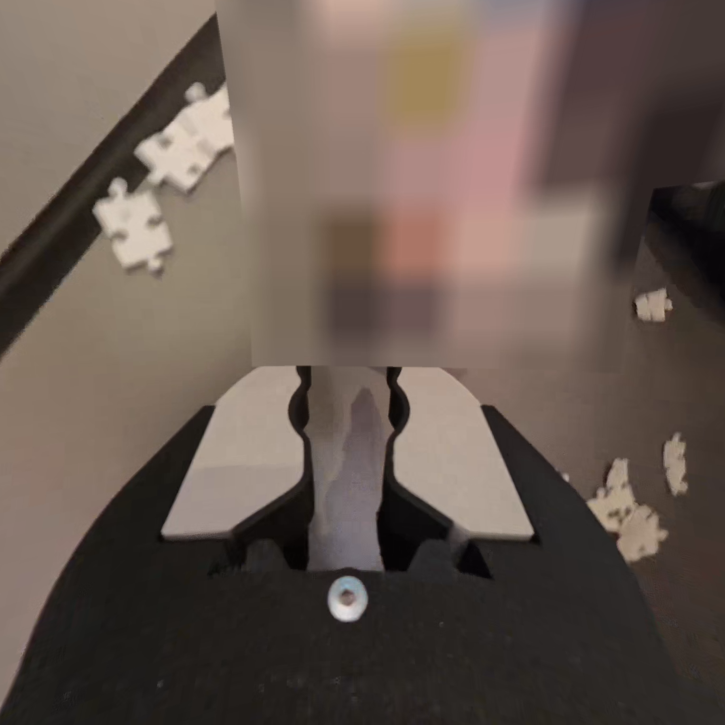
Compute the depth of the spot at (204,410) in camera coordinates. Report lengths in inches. 3.5
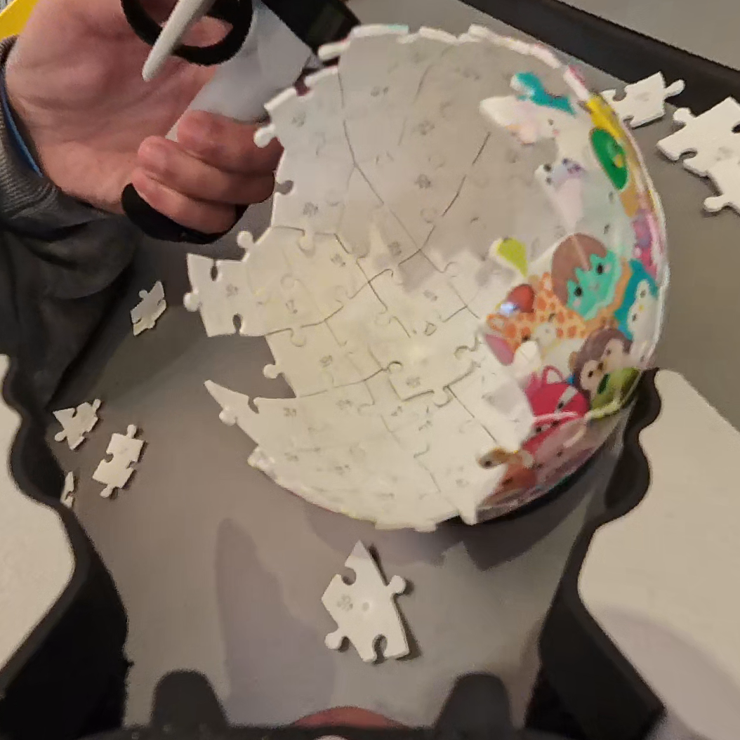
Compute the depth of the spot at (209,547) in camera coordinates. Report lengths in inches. 9.3
